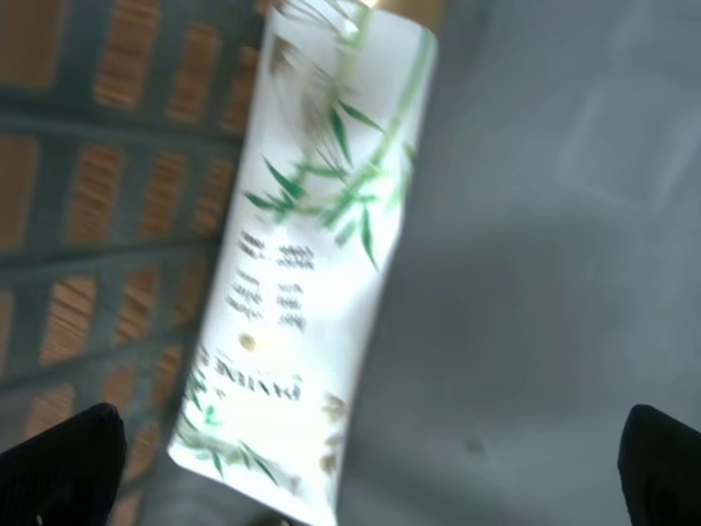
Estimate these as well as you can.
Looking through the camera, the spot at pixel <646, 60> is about 5.2 in away.
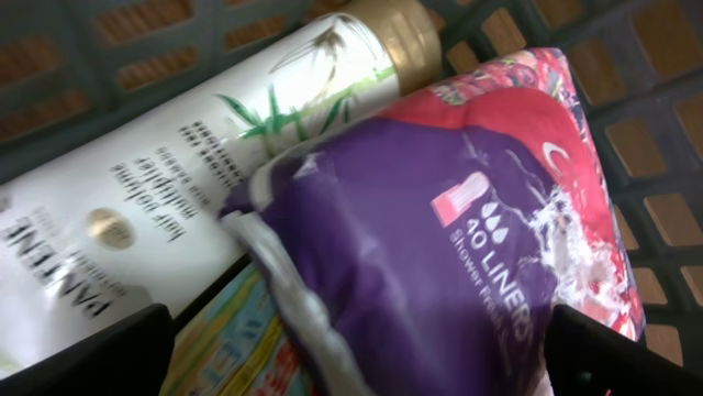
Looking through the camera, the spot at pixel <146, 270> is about 4.0 in away.
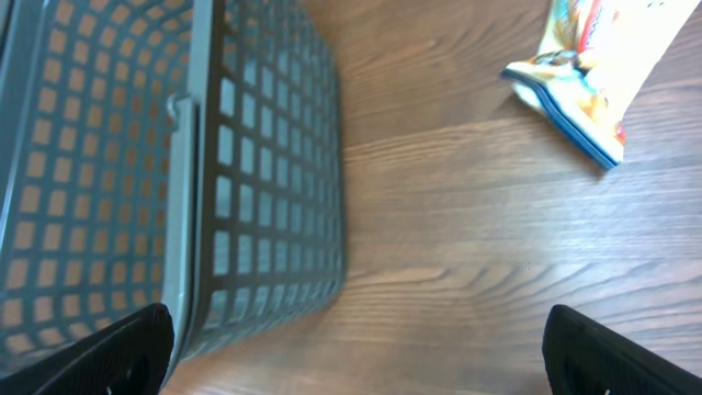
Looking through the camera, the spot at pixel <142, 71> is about 18.7 in away.
